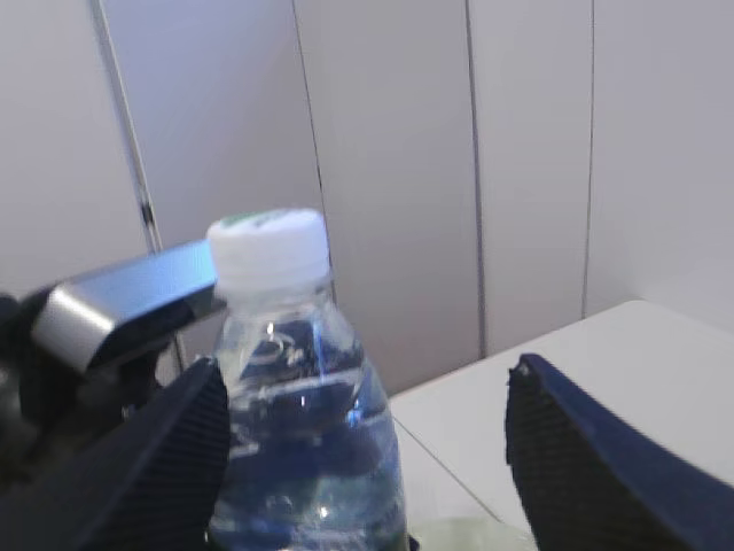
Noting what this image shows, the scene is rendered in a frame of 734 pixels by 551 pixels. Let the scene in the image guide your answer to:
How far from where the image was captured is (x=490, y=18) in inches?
51.30

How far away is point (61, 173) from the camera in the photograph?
39.90 inches

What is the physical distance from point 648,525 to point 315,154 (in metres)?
1.241

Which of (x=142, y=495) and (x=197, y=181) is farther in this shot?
(x=197, y=181)

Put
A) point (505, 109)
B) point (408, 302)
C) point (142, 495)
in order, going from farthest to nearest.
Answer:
point (408, 302), point (505, 109), point (142, 495)

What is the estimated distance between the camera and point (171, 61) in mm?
1070

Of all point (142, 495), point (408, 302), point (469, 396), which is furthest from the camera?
point (408, 302)

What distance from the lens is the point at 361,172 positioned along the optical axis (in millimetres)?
1336

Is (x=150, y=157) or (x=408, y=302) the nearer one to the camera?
(x=150, y=157)

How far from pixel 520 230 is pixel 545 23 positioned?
0.485 m

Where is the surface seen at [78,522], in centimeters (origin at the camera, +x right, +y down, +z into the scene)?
(-3.3, 3.0, 6.4)

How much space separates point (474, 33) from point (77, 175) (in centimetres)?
93.5

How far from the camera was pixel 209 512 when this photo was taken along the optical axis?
0.107m

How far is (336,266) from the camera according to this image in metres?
1.394

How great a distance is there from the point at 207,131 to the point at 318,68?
27.9 centimetres

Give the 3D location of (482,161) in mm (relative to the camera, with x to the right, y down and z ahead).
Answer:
(296, -242, 1476)

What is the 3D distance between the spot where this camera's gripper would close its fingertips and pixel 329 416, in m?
0.093

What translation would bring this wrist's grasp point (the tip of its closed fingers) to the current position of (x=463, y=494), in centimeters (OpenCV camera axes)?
(11.7, 27.0, 57.5)

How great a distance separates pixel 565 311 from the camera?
4.476ft

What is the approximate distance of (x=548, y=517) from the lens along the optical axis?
3.81 inches

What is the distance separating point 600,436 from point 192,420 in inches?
2.58

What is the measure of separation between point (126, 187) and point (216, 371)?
1.069 meters

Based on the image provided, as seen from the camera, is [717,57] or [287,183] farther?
[287,183]

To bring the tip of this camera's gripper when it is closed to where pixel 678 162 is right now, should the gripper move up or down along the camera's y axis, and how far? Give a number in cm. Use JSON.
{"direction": "up", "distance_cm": 18.7}

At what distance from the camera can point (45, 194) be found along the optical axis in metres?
1.012

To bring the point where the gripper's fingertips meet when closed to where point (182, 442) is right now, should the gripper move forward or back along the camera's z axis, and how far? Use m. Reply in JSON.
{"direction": "back", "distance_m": 0.029}

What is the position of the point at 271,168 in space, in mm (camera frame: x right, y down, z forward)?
(-215, -187, 1231)
